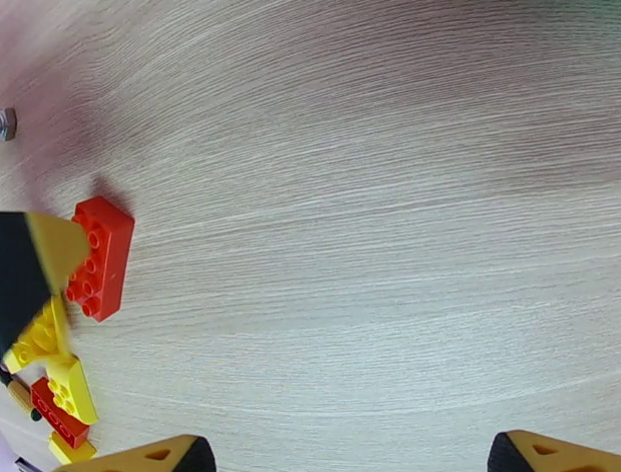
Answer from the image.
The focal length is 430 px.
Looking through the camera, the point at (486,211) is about 14.7 centimeters away.
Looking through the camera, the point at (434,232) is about 15.7 centimeters away.
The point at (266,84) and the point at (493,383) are 16.0 centimeters apart.
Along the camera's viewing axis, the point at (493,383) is 16.4 centimeters out.
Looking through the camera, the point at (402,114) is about 14.9 centimeters away.
